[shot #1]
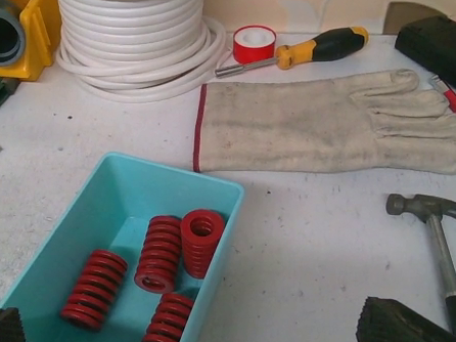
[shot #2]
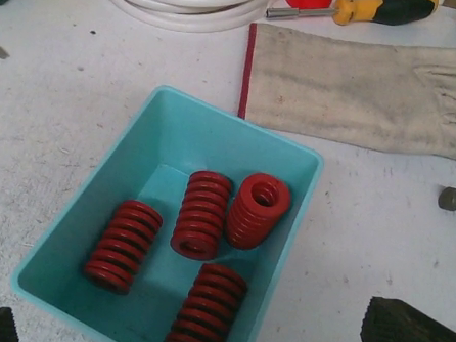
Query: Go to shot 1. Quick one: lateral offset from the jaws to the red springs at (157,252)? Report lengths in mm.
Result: 19 to the left
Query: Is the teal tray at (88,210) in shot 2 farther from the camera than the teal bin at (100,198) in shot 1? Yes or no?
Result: No
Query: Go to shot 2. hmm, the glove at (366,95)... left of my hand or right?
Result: right
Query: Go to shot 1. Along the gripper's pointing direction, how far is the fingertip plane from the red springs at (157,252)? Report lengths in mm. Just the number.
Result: 162
